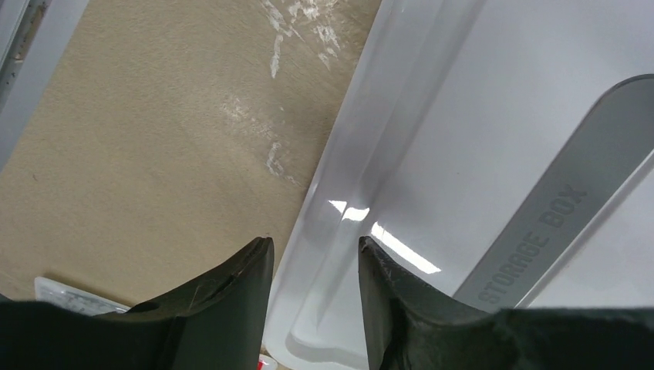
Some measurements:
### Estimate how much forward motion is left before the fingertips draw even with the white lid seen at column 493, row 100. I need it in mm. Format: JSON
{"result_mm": 42}

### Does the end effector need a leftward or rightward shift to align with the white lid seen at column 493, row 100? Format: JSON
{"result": "right"}

